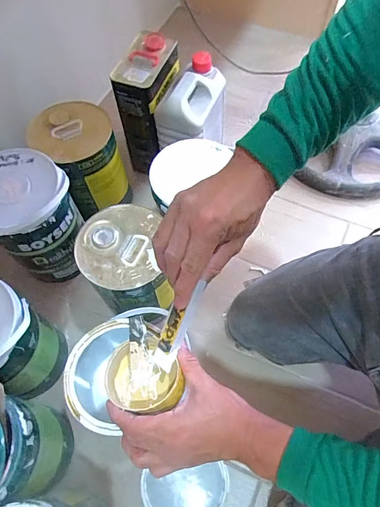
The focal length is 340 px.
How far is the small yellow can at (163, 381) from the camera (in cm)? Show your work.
Edges: (105, 377), (184, 377)
True span ≈ 9.0 cm
Span in pixels = 184 - 105 = 79 px
Distance = focal length · true span / span in pixels = 340 · 9.0 / 79 = 38.7 cm
